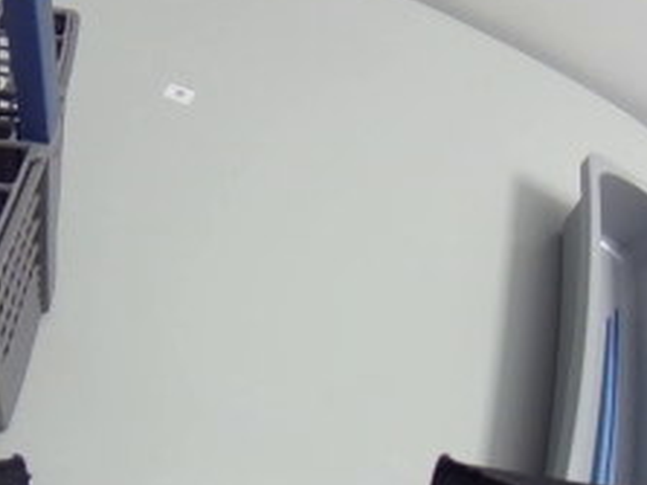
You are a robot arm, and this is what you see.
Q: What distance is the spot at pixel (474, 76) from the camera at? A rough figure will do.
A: approx. 56cm
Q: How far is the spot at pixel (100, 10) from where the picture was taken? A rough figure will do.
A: approx. 45cm
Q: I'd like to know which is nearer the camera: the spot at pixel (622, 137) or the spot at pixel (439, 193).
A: the spot at pixel (439, 193)
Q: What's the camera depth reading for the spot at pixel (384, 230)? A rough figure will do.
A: approx. 41cm
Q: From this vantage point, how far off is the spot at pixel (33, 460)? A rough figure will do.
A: approx. 25cm
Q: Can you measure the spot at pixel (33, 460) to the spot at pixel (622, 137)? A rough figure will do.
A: approx. 58cm
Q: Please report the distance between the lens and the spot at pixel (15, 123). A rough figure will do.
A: approx. 20cm
